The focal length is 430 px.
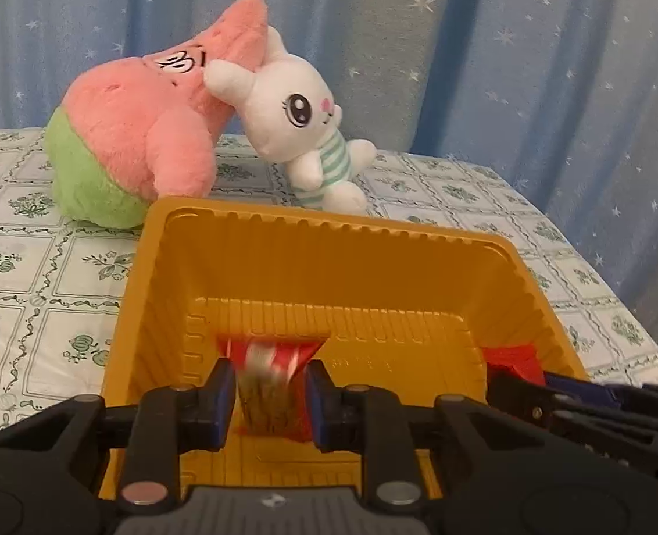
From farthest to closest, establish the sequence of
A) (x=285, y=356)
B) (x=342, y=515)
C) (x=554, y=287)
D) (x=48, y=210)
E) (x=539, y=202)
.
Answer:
(x=539, y=202)
(x=554, y=287)
(x=48, y=210)
(x=285, y=356)
(x=342, y=515)

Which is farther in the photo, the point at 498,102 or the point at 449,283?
the point at 498,102

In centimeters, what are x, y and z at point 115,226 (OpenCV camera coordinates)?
(-17.0, -3.3, 31.7)

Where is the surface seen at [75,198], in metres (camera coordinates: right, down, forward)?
(-0.191, -0.053, 0.287)

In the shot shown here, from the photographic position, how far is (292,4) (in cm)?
56.4

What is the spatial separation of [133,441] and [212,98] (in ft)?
1.043

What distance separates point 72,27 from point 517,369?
2.478ft

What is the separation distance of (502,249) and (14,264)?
14.90 inches

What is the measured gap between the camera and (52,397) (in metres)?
0.204

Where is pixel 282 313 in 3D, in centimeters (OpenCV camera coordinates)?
(-3.2, 3.2, 30.2)

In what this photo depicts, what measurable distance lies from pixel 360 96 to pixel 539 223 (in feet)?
0.999

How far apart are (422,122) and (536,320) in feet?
1.636

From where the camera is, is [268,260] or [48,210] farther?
[48,210]

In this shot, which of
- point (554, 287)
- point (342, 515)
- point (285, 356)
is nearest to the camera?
point (342, 515)

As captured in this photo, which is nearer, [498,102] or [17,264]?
[17,264]

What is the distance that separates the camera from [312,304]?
1.029 ft

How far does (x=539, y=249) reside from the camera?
1.578ft

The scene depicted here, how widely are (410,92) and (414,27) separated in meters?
0.092

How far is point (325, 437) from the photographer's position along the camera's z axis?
97 mm

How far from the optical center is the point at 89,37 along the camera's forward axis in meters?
0.558

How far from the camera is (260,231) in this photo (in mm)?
278

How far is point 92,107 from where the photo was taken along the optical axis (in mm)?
275

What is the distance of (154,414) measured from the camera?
0.271ft
